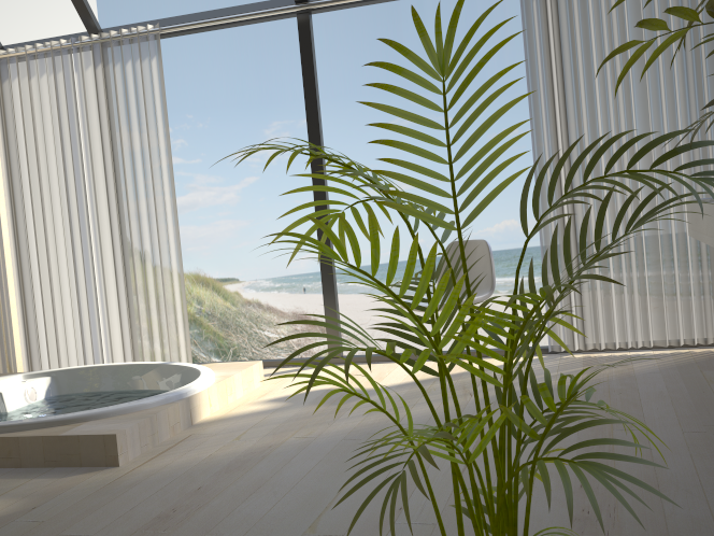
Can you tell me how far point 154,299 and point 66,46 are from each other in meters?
1.64

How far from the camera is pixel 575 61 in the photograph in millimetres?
5029

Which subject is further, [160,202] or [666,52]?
[160,202]

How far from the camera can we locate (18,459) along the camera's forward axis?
3.65m

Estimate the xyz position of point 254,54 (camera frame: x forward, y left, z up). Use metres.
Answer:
(15.43, 1.68, 3.48)

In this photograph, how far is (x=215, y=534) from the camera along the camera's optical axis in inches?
105

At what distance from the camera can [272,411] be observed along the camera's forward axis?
4.35 metres

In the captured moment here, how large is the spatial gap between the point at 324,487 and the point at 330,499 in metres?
0.15

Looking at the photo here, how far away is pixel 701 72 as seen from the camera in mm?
4880

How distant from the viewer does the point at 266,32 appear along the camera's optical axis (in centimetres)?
1545

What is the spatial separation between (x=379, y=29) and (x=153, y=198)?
34.6 ft

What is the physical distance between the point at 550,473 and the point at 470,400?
1209 mm

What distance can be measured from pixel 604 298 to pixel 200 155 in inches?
433

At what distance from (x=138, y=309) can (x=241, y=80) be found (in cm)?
1023

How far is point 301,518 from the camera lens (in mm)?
2757

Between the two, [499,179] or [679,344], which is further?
[499,179]

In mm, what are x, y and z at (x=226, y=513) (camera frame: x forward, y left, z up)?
(2854, 394, -741)

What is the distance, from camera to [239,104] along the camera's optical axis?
15398mm

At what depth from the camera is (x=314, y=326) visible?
51.7ft

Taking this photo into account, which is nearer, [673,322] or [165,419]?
[165,419]

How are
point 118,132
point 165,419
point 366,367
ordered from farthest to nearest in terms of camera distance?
point 118,132
point 366,367
point 165,419

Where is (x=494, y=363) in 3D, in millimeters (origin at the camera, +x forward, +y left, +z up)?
(5165, -732, -510)

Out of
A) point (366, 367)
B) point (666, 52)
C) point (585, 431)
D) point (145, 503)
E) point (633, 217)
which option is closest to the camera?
point (633, 217)
